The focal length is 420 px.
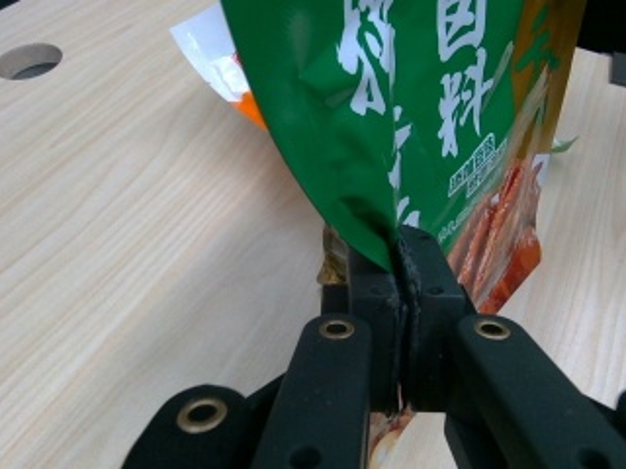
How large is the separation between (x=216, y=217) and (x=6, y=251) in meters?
0.12

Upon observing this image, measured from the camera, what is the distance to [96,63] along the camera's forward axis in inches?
13.87

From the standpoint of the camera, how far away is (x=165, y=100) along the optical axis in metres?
0.32

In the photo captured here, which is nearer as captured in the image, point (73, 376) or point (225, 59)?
point (73, 376)

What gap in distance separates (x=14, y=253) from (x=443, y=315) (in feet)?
0.85

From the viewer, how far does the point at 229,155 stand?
0.29m

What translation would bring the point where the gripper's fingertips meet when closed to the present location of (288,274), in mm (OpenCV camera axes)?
(-33, 16, 126)

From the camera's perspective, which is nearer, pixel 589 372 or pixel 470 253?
pixel 470 253

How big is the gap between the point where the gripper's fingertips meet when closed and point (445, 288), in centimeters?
3.3

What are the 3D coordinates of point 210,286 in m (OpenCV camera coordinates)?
(-0.055, 0.028, 0.235)

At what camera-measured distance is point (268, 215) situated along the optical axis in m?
0.26

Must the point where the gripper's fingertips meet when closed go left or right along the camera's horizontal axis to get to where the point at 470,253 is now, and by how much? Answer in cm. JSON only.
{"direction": "right", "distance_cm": 4.0}

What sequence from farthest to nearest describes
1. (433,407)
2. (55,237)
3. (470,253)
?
(55,237)
(470,253)
(433,407)

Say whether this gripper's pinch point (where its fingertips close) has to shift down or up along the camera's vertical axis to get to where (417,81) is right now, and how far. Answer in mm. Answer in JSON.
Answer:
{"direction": "up", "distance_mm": 38}

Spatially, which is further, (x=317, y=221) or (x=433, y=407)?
(x=317, y=221)

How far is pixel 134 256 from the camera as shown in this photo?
24.7cm

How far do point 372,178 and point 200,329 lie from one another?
168mm

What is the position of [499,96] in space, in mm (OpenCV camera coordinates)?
(60, -45, 132)

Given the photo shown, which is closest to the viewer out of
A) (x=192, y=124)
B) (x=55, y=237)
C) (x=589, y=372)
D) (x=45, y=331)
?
(x=589, y=372)

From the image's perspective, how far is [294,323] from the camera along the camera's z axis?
220 millimetres

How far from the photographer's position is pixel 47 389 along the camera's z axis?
0.21 meters

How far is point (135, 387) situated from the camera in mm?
206

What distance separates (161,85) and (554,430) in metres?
0.35

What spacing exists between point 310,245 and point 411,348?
0.17 meters

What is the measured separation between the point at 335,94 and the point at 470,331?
0.149ft

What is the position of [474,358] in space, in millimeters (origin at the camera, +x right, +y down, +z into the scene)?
(25, 19, 64)

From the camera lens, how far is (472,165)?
0.12 meters
